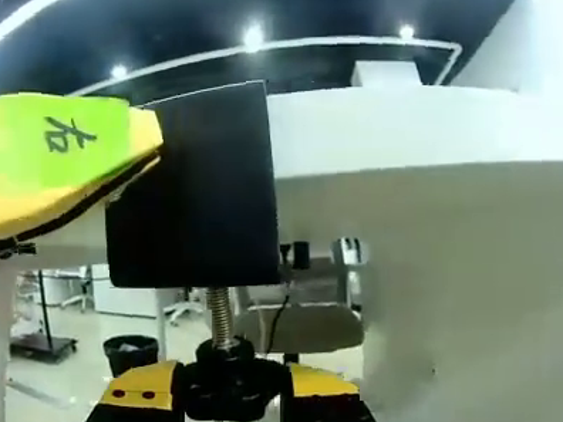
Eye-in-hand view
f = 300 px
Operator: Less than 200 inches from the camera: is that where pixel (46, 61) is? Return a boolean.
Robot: true
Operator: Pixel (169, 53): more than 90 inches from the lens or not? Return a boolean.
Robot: true
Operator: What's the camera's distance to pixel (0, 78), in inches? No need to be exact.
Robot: Maybe 83 inches.
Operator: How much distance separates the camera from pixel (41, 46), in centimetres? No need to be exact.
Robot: Roughly 202 centimetres.
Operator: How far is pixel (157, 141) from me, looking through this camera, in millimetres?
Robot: Looks like 66 millimetres.
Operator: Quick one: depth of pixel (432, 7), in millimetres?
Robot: Close to 2496 millimetres.
